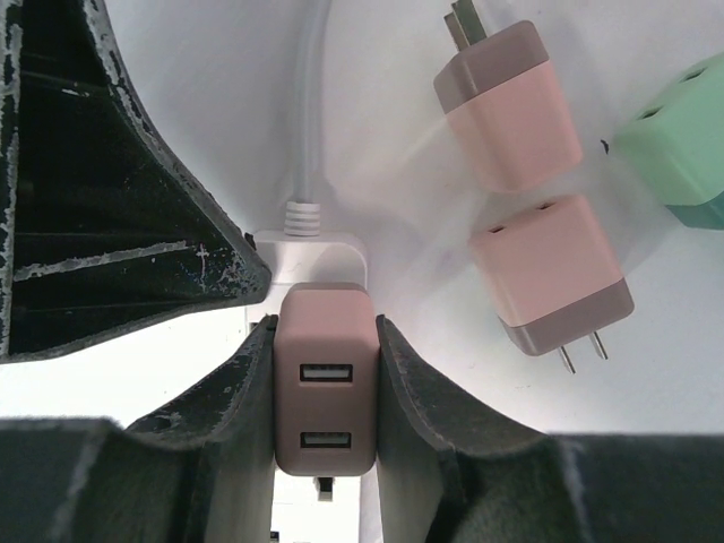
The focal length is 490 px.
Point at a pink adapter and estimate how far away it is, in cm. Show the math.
Location: (543, 255)
Endpoints: (524, 212), (580, 337)
Size in pixels = √((580 − 524)² + (337 − 212)²) = 137 px
Actual size ≈ 4.5 cm
Distance = focal length × actual size / size in pixels = 490 × 4.5 / 137 = 16.1 cm
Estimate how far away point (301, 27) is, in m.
0.173
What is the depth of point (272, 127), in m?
0.180
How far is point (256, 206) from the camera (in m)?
0.186
